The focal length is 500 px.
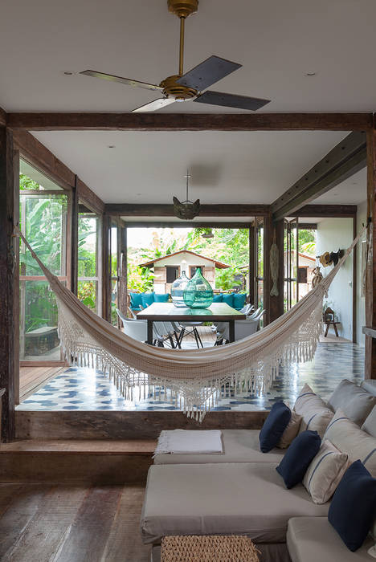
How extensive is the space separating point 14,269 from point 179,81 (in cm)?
187

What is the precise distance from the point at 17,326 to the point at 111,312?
4.33 meters

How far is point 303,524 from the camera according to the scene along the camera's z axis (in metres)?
1.93

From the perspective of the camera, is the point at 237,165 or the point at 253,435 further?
the point at 237,165

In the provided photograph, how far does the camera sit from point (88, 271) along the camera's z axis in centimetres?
688

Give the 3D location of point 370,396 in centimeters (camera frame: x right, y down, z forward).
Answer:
(90, 57, 248)

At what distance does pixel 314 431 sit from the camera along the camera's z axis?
2.33 m

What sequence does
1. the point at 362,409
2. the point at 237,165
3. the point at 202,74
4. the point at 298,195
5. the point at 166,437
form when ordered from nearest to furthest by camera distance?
the point at 202,74
the point at 362,409
the point at 166,437
the point at 237,165
the point at 298,195

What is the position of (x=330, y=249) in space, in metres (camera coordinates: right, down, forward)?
(2.64, -0.59, 9.28)

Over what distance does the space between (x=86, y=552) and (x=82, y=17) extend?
7.66 ft

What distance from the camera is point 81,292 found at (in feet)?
21.5

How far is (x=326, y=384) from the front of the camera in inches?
178

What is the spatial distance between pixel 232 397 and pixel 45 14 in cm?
292

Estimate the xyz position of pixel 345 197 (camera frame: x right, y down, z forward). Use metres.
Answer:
(2.27, -1.20, 7.22)

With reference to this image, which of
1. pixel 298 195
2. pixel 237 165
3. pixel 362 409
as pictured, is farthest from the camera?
pixel 298 195

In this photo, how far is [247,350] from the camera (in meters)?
3.04

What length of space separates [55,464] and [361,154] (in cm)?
311

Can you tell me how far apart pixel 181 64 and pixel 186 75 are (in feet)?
0.76

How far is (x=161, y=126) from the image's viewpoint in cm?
332

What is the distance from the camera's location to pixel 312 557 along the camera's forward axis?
1.72 meters

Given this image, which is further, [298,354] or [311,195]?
[311,195]

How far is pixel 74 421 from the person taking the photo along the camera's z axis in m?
3.35

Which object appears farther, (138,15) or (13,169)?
(13,169)
